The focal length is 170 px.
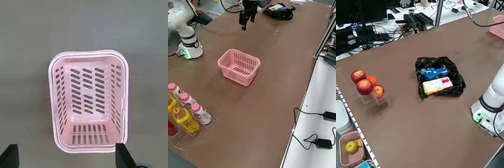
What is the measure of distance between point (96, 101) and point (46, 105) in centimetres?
17.9

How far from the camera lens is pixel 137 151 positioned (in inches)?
24.34

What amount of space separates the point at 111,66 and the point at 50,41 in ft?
0.703

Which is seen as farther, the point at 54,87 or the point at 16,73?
the point at 16,73

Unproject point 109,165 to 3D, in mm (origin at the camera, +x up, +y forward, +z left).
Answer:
(-313, 629, -99)

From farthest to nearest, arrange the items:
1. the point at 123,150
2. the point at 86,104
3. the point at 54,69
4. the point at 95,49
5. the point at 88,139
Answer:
the point at 86,104 → the point at 95,49 → the point at 88,139 → the point at 54,69 → the point at 123,150

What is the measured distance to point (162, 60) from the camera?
0.553 meters

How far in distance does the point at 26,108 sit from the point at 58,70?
0.218 metres

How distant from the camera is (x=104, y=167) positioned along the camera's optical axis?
0.631m

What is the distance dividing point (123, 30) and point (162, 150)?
1.512ft

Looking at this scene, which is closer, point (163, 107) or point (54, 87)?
point (54, 87)

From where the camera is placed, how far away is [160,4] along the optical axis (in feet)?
1.705

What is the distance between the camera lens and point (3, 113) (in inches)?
23.16

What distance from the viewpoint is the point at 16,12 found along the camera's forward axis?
523 mm

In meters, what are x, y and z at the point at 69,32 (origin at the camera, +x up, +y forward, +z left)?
(0.168, 0.535, 0.049)

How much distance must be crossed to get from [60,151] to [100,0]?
54.8 centimetres

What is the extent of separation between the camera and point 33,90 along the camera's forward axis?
0.572m

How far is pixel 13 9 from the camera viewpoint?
521 millimetres

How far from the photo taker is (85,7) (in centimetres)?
52.1

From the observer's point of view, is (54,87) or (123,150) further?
(54,87)

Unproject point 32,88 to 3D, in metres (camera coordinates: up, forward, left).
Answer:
(-0.015, 0.571, 0.181)

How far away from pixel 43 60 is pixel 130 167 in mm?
496

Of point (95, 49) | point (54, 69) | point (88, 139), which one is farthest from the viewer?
point (95, 49)
